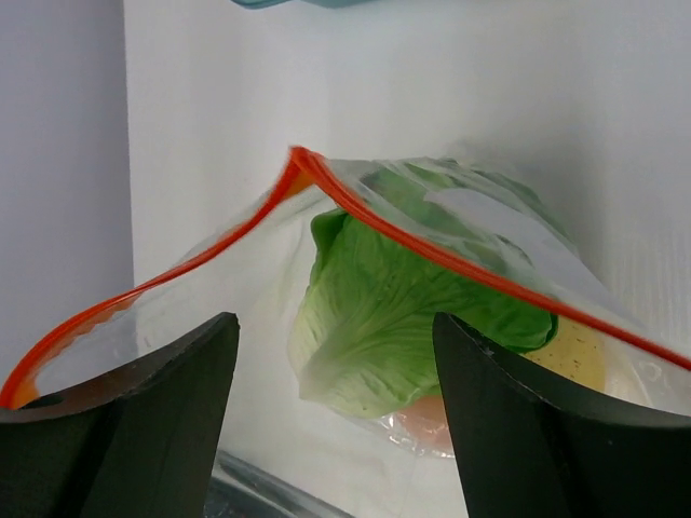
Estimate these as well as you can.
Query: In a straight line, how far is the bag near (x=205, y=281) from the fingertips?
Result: That's about 0.370 m.
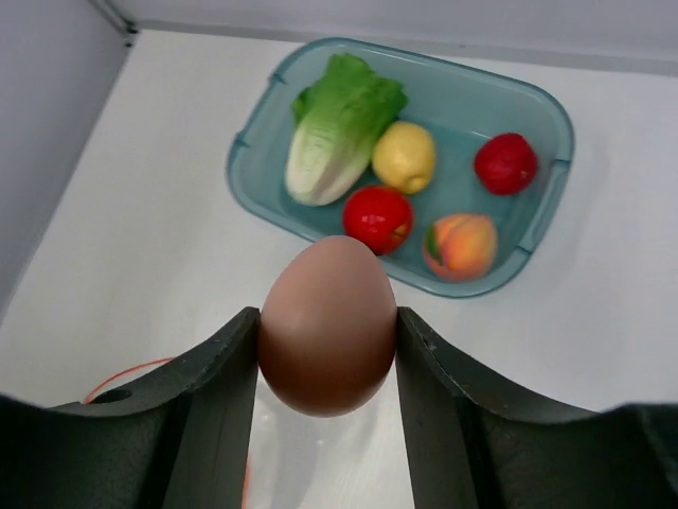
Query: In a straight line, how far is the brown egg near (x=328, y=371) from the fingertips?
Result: That's about 0.031 m.
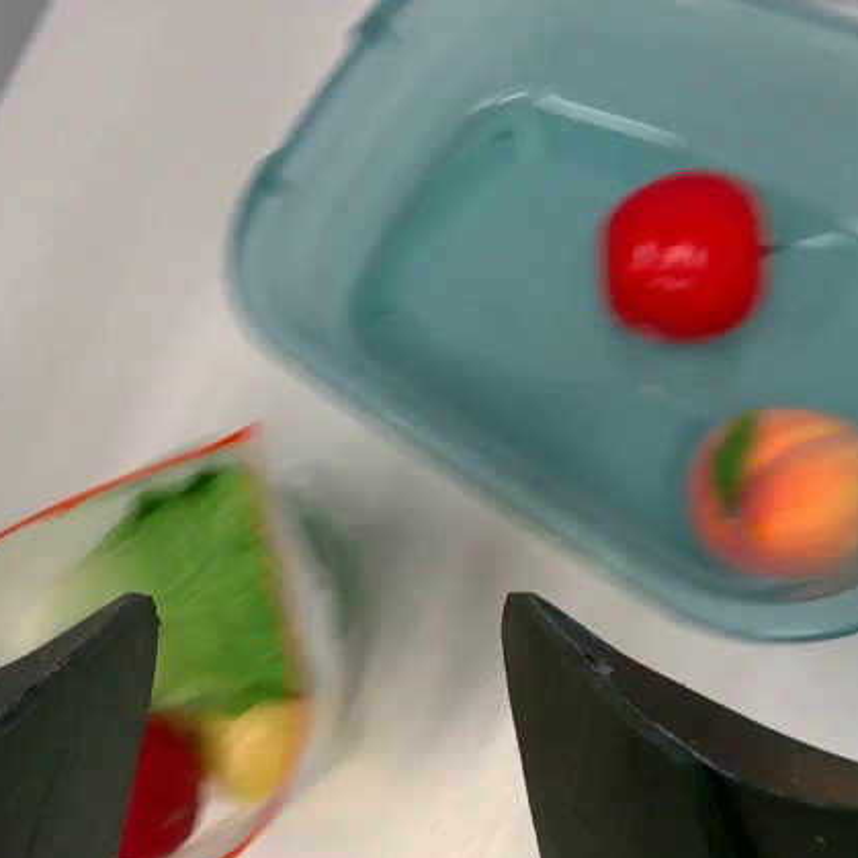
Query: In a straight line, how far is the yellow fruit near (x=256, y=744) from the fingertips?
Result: That's about 0.209 m.
